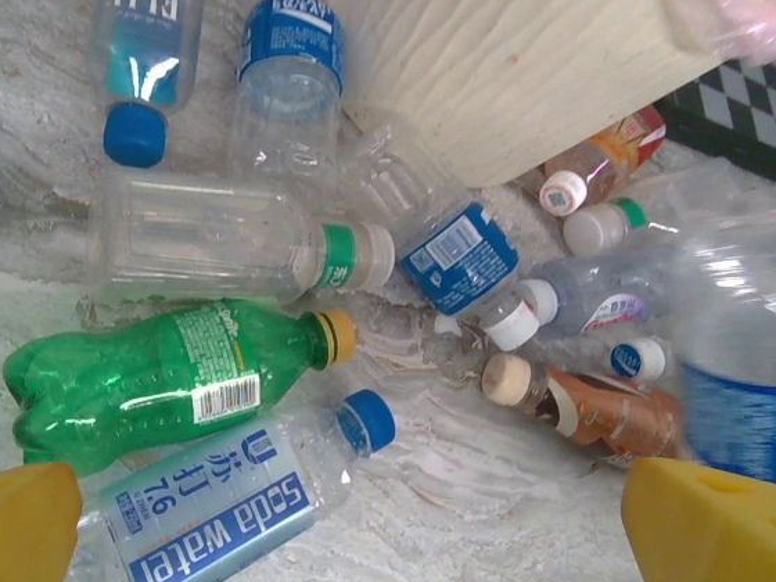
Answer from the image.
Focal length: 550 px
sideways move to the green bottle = 7.3 cm left.
